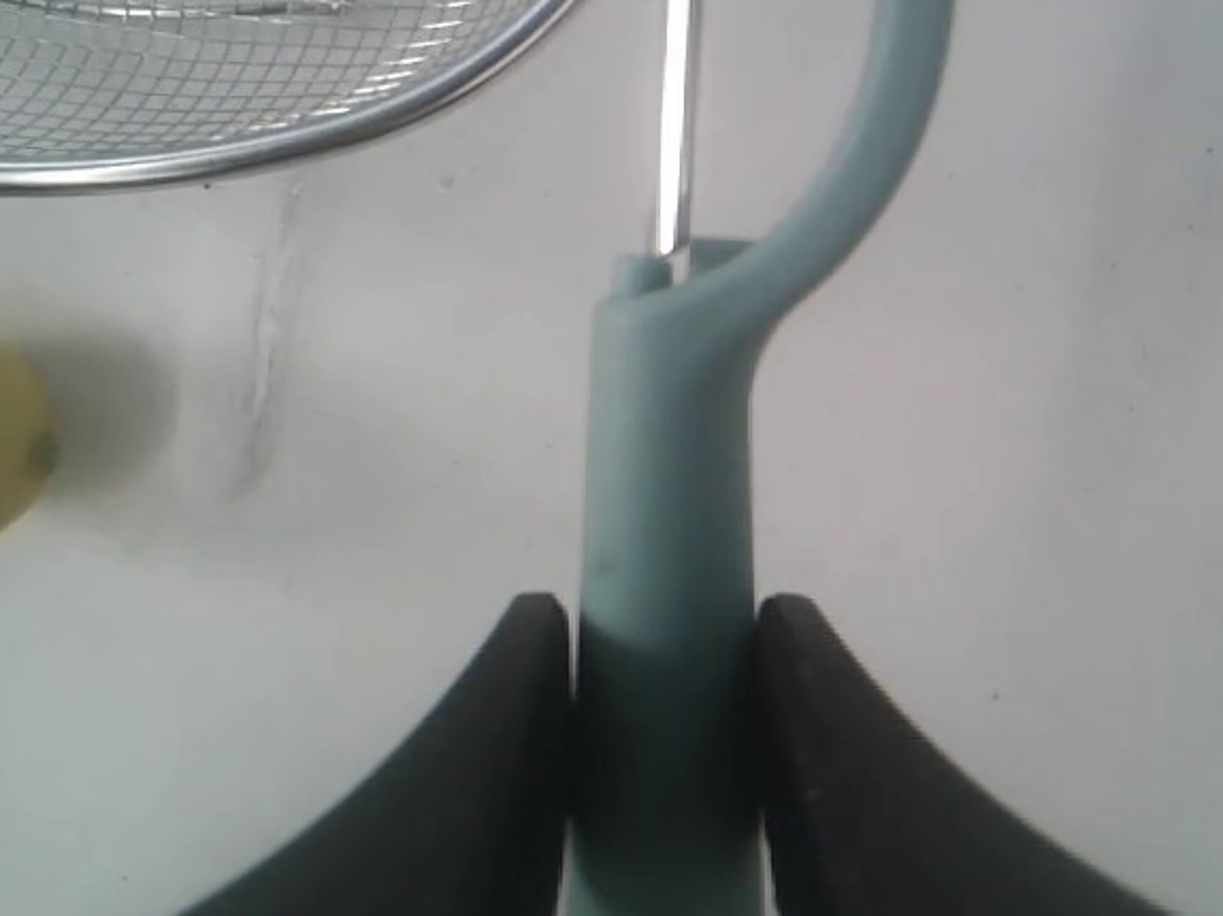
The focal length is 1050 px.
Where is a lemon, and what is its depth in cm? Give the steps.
Position in the image: (13, 420)
Edges: (17, 352), (17, 518)
Apparent size = 518 - 352 = 166 px
Real size ≈ 4.3 cm
Distance = focal length × real size / apparent size = 1050 × 4.3 / 166 = 27.2 cm
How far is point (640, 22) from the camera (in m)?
0.255
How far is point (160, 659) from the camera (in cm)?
27.9
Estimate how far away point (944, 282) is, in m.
0.259
